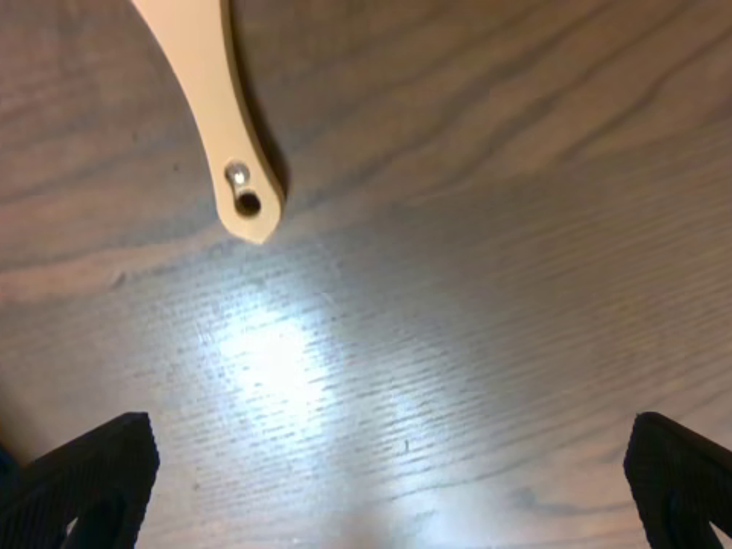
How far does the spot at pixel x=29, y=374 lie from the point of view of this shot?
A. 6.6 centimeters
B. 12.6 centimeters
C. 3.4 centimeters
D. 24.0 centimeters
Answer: D.
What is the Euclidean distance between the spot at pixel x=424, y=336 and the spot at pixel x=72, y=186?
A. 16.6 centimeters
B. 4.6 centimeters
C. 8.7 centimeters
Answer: A.
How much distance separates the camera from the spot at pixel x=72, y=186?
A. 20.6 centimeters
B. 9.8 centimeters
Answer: A.
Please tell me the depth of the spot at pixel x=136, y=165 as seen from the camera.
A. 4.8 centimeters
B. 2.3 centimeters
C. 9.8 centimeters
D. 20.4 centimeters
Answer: D.
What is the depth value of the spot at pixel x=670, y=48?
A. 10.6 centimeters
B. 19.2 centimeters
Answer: B.
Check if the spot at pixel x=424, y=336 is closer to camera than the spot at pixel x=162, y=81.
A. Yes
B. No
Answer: B.
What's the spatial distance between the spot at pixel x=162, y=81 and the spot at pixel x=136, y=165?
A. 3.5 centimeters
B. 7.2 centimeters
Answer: A.
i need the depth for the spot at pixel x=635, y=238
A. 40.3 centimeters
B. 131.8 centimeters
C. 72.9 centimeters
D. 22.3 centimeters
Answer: D.
